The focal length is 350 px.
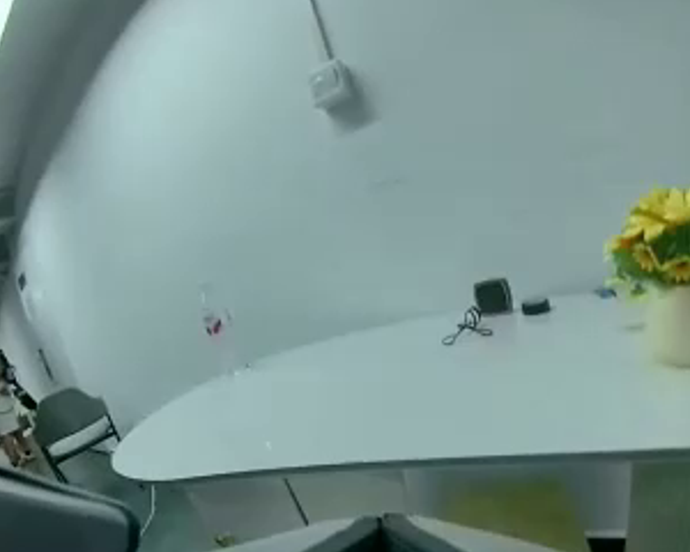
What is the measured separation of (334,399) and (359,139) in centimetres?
61.0

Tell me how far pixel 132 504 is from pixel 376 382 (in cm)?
206.5

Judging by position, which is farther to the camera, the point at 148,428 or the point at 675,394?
the point at 148,428

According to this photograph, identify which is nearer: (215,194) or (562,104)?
(562,104)

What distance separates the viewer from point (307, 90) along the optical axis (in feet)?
2.83

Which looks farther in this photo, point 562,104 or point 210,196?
point 210,196

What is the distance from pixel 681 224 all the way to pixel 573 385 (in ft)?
0.60

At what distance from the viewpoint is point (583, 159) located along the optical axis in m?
0.57

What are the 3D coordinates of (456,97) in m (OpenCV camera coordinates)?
(0.221, -0.376, 0.680)

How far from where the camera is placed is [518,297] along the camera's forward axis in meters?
0.67

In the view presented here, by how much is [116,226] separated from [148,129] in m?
0.51

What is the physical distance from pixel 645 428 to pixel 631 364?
117 mm

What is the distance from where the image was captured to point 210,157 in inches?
42.50

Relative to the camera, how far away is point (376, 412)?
36.4 centimetres

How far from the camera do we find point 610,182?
1.798 ft

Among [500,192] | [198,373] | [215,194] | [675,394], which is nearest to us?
[675,394]

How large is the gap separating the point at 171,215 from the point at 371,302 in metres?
0.85

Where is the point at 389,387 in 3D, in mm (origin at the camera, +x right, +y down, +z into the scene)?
(56, 142, 423)

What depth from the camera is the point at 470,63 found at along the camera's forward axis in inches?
25.63

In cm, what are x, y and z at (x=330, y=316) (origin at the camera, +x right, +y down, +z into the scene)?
(-4.2, 10.8, 94.3)

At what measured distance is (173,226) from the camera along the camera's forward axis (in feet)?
4.08

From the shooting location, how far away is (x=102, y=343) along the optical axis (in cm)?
189.0

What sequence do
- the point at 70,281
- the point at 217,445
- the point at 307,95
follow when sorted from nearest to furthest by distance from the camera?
1. the point at 217,445
2. the point at 307,95
3. the point at 70,281
